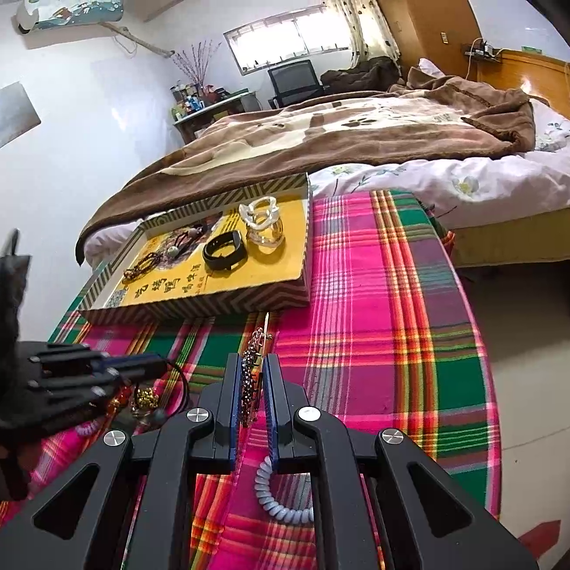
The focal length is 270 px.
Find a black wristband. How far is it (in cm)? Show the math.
Location: (216, 262)
Endpoints: (204, 259), (244, 245)
Span in the image = sqrt((244 - 204)**2 + (259 - 245)**2) = 42 px
Physical span ~ 5.1 cm
Distance = focal length * physical span / span in the image = 270 * 5.1 / 42 = 32.8 cm
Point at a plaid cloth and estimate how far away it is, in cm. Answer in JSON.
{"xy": [384, 347], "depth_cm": 17.8}
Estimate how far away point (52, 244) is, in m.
1.215
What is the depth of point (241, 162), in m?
0.790
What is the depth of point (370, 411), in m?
0.150
